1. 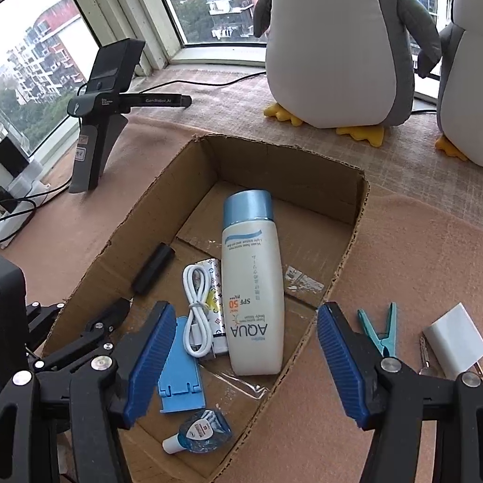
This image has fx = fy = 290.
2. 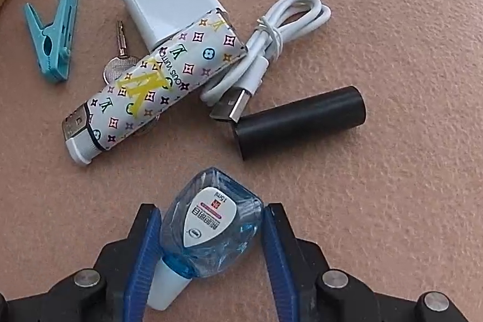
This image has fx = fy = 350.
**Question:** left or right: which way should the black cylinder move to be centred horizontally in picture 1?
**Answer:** right

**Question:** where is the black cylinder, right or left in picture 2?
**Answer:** right

